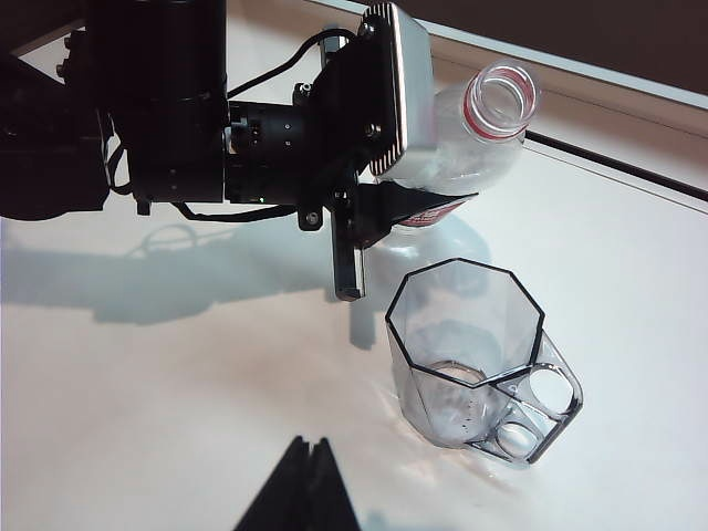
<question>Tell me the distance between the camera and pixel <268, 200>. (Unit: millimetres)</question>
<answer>Seen from the camera, pixel <268, 200> lies at a depth of 292 millimetres.</answer>
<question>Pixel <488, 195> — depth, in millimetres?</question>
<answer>From where the picture was taken, pixel <488, 195> is about 472 millimetres away.</answer>
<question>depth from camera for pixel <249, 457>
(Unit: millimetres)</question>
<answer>The distance from the camera to pixel <249, 457> comes out to 326 millimetres.</answer>
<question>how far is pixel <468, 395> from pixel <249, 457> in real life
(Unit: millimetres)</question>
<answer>Measured in 3D, the distance from pixel <249, 457> to pixel <468, 395> is 160 millimetres.</answer>
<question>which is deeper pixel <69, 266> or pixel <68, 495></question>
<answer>As for pixel <69, 266> and pixel <68, 495>, the farther away is pixel <69, 266>.</answer>
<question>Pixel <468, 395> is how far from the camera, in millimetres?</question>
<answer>Seen from the camera, pixel <468, 395> lies at a depth of 246 millimetres.</answer>
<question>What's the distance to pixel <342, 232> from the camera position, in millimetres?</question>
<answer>From the lens, pixel <342, 232> is about 285 millimetres away.</answer>
